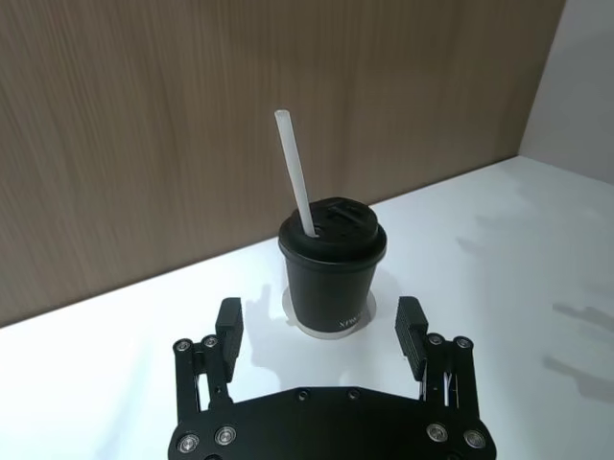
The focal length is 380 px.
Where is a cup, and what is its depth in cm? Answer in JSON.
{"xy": [331, 265], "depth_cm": 28.6}
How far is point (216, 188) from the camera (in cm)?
40.1
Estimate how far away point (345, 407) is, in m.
0.13
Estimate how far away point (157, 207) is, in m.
0.37
